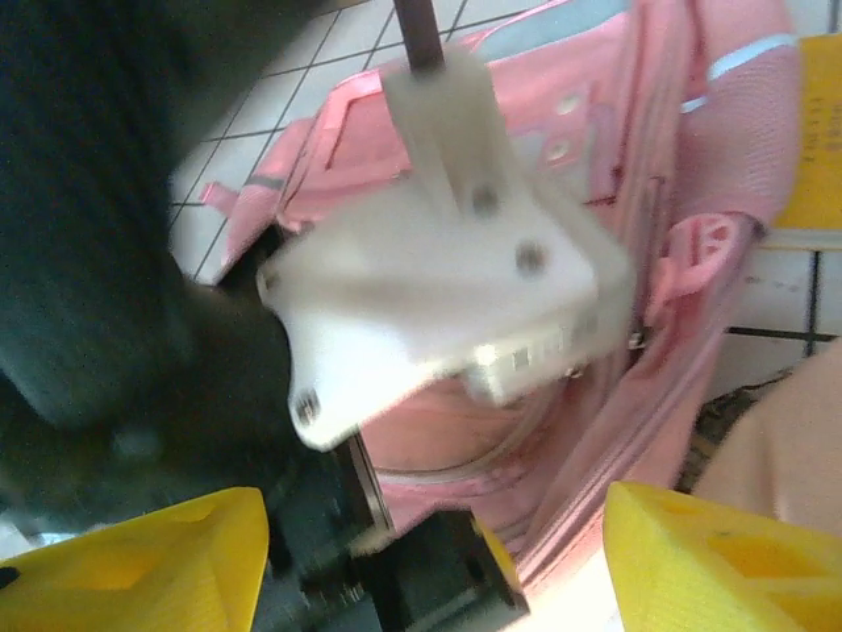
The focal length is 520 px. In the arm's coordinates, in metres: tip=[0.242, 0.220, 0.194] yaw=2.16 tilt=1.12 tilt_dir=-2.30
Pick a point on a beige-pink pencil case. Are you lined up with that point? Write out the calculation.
Beige-pink pencil case: at (790, 448)
Where the gripper would land if lowered vertically: (502, 548)
Gap right in the picture ≈ 0.075 m
Gap up in the picture ≈ 0.037 m
Picture right, in the arm's axes = (cos(yaw), sin(yaw)) = (cos(2.16), sin(2.16)) = (-0.556, 0.831)
Picture up, in the arm's axes = (-sin(yaw), cos(yaw)) = (-0.831, -0.556)
Move = gap right × picture right + gap up × picture up = 0.075 × (-0.556, 0.831) + 0.037 × (-0.831, -0.556) = (-0.072, 0.042) m
Goal = tip + move = (0.242, 0.220) + (-0.072, 0.042) = (0.170, 0.262) m
Distance to move = √((-0.072)² + 0.042²) = 0.083 m
Lined up (within 0.02 m)? 0.083 ≥ 0.02, so no
